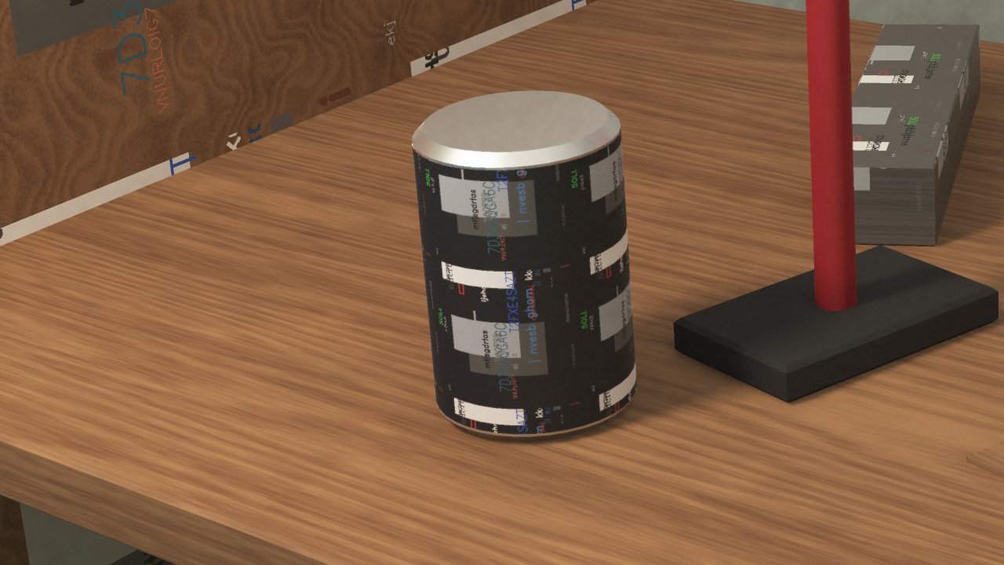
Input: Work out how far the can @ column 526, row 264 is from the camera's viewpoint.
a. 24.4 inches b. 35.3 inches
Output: b.
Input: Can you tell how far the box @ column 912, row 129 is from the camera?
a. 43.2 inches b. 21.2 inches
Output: a.
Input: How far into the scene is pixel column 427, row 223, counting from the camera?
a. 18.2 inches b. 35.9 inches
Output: b.
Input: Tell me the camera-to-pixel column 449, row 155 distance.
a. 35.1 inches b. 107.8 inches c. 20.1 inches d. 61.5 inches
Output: a.
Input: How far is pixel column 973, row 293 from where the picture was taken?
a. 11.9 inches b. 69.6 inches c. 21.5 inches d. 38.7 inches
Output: d.
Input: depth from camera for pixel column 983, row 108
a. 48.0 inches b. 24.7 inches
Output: a.
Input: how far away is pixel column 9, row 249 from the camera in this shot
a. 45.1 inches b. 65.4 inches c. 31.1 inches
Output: a.
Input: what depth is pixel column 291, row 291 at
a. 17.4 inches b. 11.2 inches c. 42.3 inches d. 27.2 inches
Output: c.
